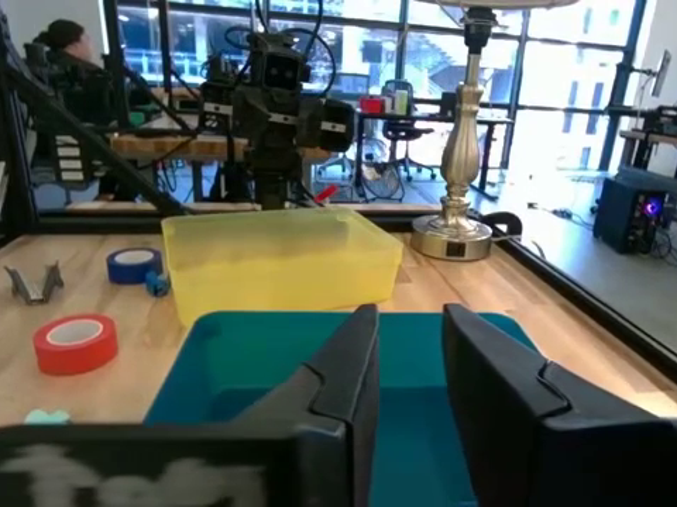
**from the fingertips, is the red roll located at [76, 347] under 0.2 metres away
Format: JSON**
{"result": false}

